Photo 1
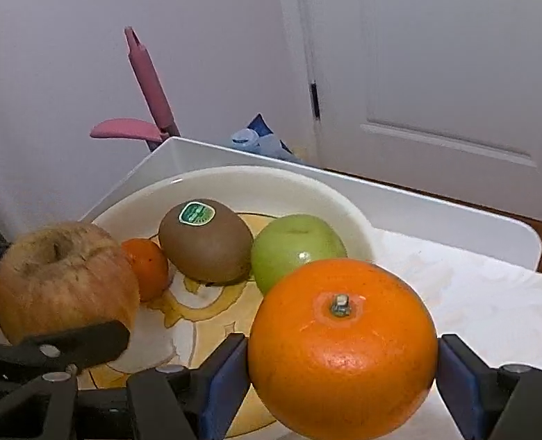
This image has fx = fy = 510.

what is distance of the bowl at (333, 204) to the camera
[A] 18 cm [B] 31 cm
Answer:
[B] 31 cm
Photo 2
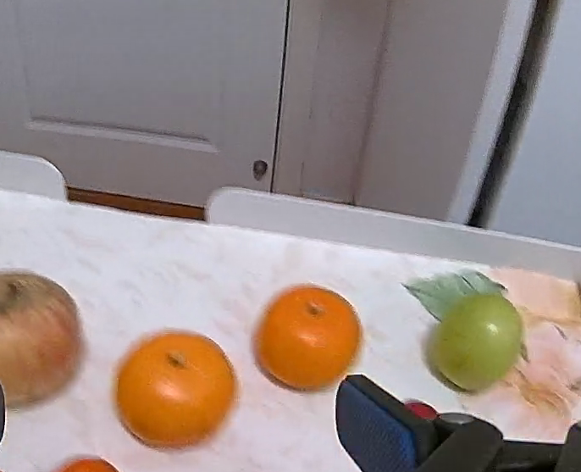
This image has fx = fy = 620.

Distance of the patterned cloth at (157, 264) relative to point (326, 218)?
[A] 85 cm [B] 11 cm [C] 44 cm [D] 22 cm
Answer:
[B] 11 cm
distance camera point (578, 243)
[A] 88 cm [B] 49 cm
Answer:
[B] 49 cm
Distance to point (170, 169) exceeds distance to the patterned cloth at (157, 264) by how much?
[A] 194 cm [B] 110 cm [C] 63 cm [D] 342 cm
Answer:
[B] 110 cm
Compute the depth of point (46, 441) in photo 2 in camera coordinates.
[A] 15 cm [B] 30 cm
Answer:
[B] 30 cm
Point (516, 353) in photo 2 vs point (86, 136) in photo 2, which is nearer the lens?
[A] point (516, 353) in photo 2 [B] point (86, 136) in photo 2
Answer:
[A] point (516, 353) in photo 2
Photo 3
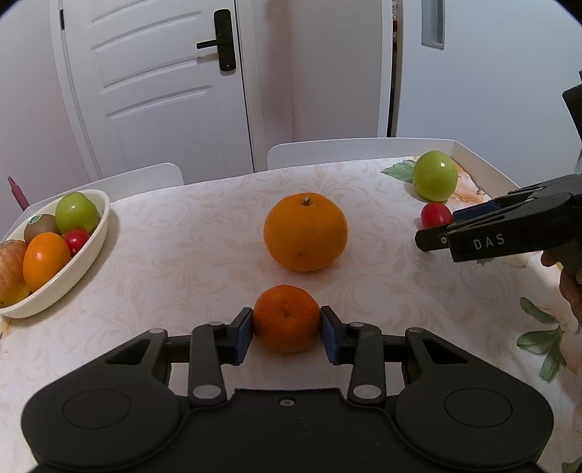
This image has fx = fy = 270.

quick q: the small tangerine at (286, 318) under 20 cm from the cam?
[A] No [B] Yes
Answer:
[B] Yes
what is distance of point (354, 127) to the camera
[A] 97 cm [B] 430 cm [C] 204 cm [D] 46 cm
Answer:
[D] 46 cm
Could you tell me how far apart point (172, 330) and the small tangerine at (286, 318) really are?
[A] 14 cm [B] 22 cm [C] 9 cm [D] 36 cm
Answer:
[C] 9 cm
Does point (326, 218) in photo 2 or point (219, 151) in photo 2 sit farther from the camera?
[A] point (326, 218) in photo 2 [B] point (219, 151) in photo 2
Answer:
[B] point (219, 151) in photo 2
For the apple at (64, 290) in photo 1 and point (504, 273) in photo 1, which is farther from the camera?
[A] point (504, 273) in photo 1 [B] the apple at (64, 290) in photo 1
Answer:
[A] point (504, 273) in photo 1
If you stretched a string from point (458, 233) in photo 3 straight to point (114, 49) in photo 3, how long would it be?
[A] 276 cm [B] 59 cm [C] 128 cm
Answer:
[C] 128 cm
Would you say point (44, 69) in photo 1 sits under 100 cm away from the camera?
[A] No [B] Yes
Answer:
[B] Yes
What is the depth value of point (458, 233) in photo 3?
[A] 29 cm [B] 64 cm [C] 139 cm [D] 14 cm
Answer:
[D] 14 cm
